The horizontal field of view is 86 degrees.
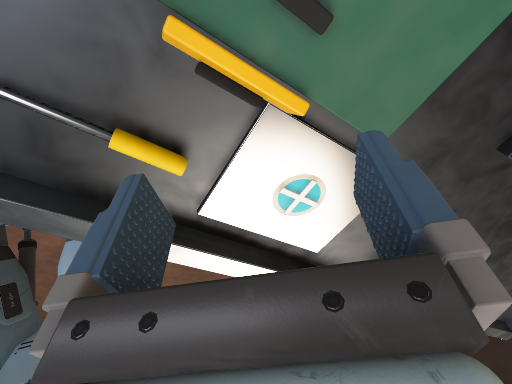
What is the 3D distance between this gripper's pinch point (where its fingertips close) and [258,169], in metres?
0.171

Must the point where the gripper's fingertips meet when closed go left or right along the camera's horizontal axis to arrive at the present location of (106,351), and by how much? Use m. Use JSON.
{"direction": "left", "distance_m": 0.033}

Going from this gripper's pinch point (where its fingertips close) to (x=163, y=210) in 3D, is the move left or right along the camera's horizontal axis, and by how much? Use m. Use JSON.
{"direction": "left", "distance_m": 0.045}

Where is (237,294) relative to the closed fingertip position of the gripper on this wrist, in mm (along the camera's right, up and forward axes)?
(-3, -28, -67)

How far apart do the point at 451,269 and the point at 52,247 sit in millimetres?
1858

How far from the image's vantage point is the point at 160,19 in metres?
0.209

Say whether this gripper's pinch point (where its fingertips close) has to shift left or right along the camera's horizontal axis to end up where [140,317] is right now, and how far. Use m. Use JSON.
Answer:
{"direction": "left", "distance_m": 0.027}

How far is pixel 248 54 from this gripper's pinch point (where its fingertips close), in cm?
8.8

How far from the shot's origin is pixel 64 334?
2.62 inches

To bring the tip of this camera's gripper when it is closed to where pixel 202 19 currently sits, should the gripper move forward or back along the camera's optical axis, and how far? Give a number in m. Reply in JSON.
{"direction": "forward", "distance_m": 0.020}

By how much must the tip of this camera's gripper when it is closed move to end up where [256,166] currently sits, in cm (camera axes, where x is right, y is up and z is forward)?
(0.1, 2.4, 16.7)

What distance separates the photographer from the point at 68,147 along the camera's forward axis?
262 mm

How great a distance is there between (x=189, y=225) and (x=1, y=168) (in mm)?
196

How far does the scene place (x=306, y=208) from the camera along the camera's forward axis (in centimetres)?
35.0

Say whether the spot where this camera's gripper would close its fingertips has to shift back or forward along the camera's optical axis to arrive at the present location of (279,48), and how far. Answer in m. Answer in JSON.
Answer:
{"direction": "forward", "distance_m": 0.035}

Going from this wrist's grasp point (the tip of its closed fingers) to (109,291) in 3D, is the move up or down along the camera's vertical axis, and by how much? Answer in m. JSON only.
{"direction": "down", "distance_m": 0.038}

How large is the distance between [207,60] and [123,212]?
103 mm

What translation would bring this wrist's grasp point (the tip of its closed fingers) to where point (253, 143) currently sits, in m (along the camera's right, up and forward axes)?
(-0.002, 0.046, 0.148)

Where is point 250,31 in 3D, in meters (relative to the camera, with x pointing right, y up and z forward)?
(-0.003, 0.094, 0.159)

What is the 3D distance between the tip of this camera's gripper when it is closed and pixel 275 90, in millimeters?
76
